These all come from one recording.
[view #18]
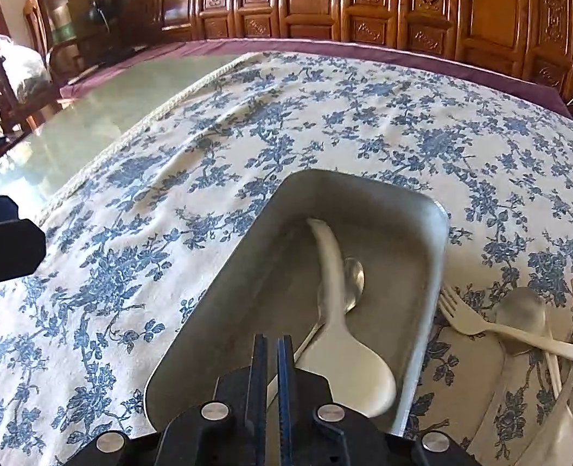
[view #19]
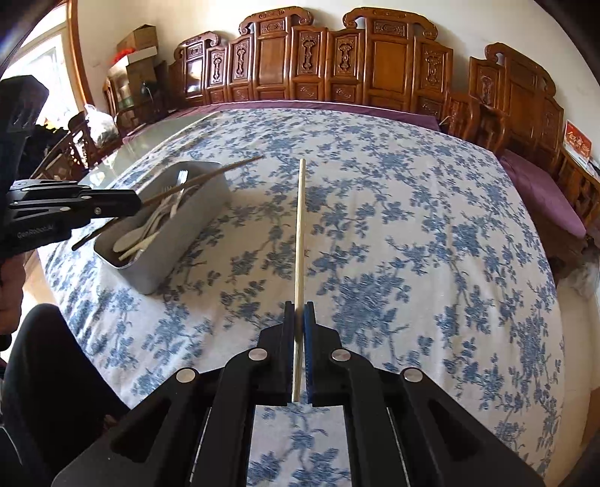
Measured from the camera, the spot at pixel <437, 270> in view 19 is 23.1 cm away.
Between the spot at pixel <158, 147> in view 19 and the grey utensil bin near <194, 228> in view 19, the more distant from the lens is the spot at pixel <158, 147> in view 19.
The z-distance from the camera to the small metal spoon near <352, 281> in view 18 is 23.1 cm.
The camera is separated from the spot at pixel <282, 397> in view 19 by 6.6 cm.
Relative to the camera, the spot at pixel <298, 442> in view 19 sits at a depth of 13.6 cm.
